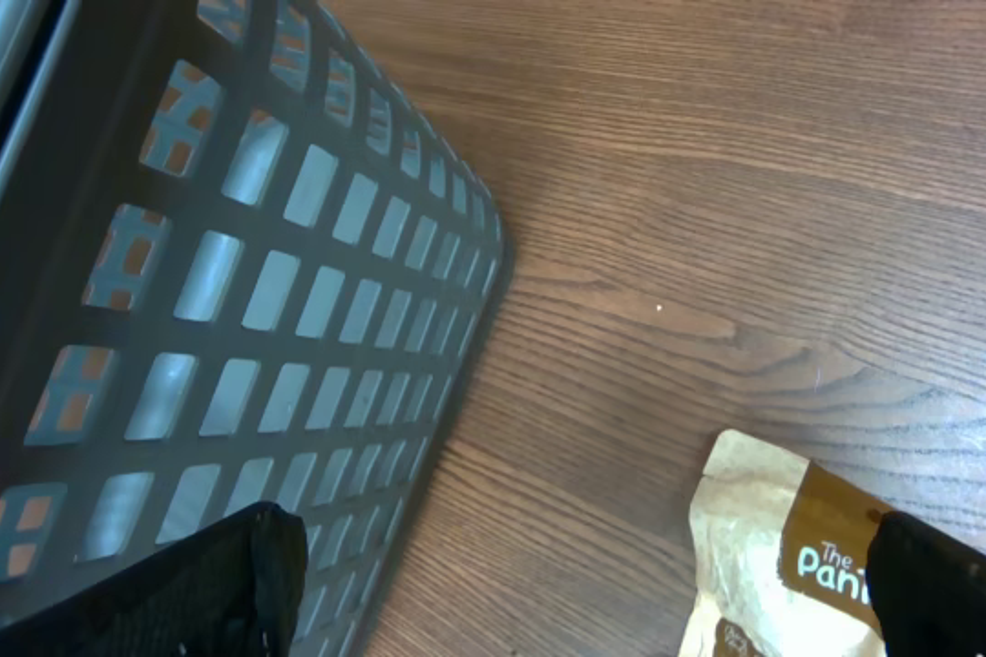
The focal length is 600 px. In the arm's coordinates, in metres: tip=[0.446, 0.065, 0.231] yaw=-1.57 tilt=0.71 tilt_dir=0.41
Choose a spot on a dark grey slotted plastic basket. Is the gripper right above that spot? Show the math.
Dark grey slotted plastic basket: at (252, 249)
Going straight down, the gripper lands at: (714, 473)
Error right in the picture: about -0.113 m
Error up in the picture: about 0.069 m
Picture right, in the arm's axes = (cos(yaw), sin(yaw)) = (cos(-1.57), sin(-1.57)) = (0.001, -1.000)
Picture up, in the arm's axes = (-sin(yaw), cos(yaw)) = (1.000, 0.001)
Move = error right * picture right + error up * picture up = -0.113 * (0.001, -1.000) + 0.069 * (1.000, 0.001) = (0.069, 0.113) m
Target = tip + move = (0.446, 0.065) + (0.069, 0.113) = (0.515, 0.178) m
Length of the move = sqrt(0.069^2 + 0.113^2) = 0.132 m
Lined up (within 0.02 m)? 0.132 >= 0.02, so no
